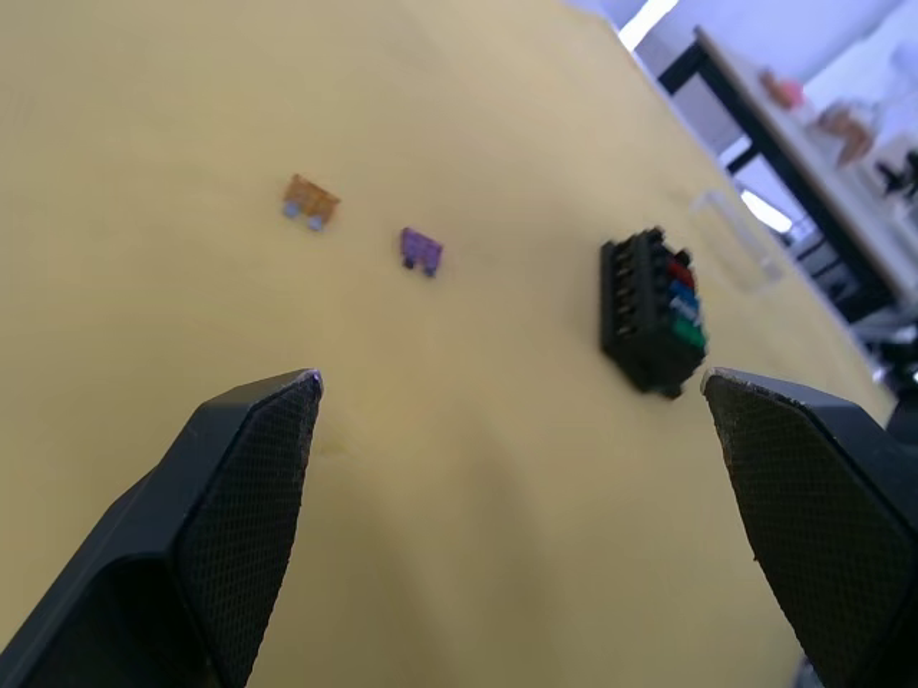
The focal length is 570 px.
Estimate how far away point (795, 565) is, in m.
0.08
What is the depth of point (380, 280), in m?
0.21
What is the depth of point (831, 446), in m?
0.07
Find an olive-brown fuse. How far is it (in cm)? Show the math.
Location: (311, 202)
Endpoints: (285, 191), (332, 216)
Apparent size = √((332 − 285)² + (216 − 191)²) = 53 px
Real size ≈ 1.9 cm
Depth = focal length × real size / apparent size = 570 × 1.9 / 53 = 20.4 cm
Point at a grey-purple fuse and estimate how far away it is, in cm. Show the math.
Location: (419, 251)
Endpoints: (400, 244), (439, 260)
Apparent size = √((439 − 400)² + (260 − 244)²) = 42 px
Real size ≈ 1.7 cm
Depth = focal length × real size / apparent size = 570 × 1.7 / 42 = 23.1 cm
